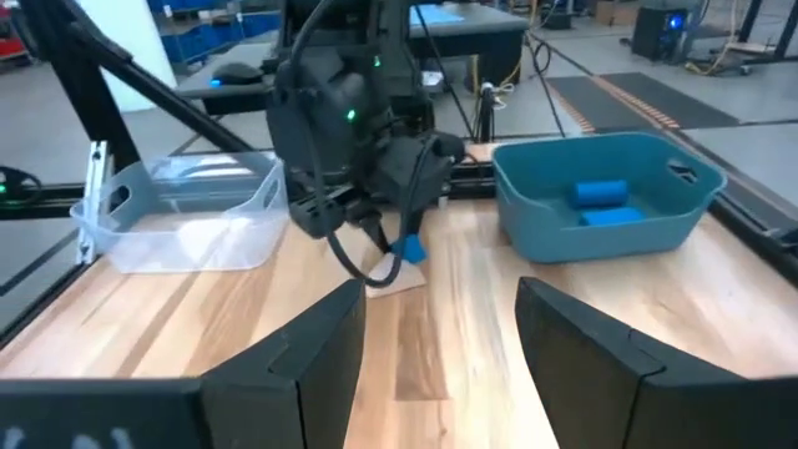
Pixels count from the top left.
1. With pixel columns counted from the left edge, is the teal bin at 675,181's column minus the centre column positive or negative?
Positive
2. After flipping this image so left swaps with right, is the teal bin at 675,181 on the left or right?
Left
